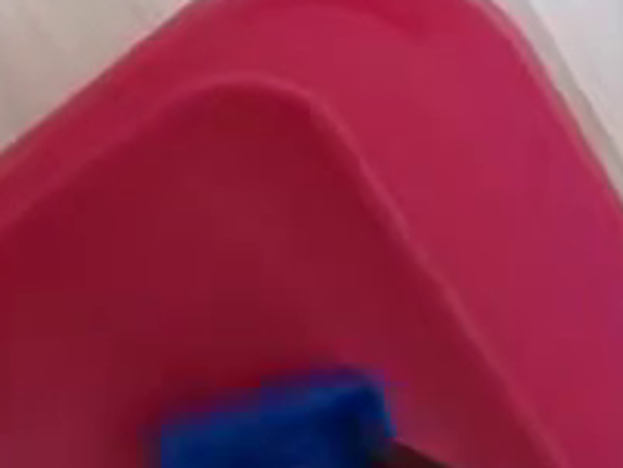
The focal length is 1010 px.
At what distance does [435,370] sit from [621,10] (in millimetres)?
58

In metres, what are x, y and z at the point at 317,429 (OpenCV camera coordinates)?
(0.000, 0.027, 0.144)

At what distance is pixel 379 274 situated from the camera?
0.521ft

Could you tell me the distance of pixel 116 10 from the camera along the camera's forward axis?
146mm

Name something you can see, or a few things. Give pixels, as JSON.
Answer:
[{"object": "red tray", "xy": [528, 243]}]

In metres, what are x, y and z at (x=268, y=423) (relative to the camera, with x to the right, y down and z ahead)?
(-0.006, 0.027, 0.143)

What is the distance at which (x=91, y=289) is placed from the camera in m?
0.152

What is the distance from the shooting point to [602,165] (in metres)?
0.161

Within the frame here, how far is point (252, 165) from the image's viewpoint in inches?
6.04

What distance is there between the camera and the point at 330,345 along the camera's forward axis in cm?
16.0

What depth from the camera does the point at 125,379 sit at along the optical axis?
0.510 ft

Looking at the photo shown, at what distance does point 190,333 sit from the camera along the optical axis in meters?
0.156
